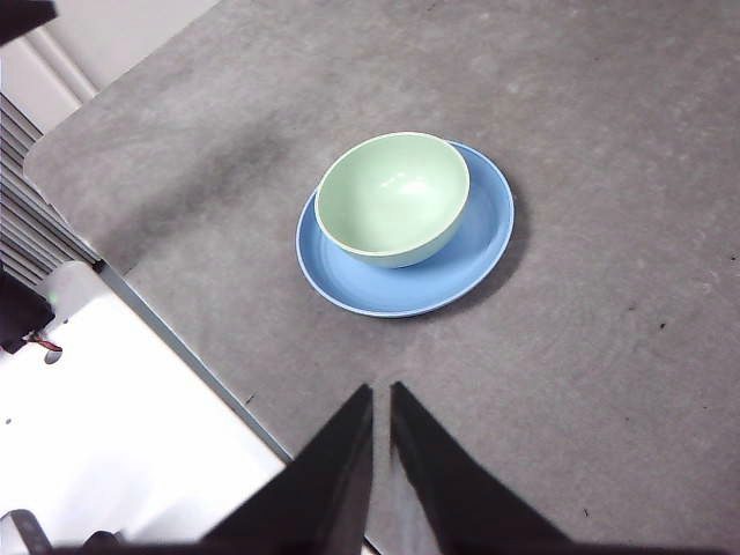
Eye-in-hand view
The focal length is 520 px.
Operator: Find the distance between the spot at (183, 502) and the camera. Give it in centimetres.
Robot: Depth: 40.6 cm.
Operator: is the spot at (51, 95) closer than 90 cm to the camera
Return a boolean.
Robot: False
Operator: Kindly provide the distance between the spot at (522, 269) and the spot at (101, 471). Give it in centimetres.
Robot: Somewhere around 39.0 cm.
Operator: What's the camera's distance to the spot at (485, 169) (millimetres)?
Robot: Somewhere near 479 mm.
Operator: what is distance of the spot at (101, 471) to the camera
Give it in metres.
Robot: The spot at (101, 471) sits about 0.437 m away.
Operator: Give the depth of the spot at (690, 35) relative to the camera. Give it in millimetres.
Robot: About 535 mm from the camera.
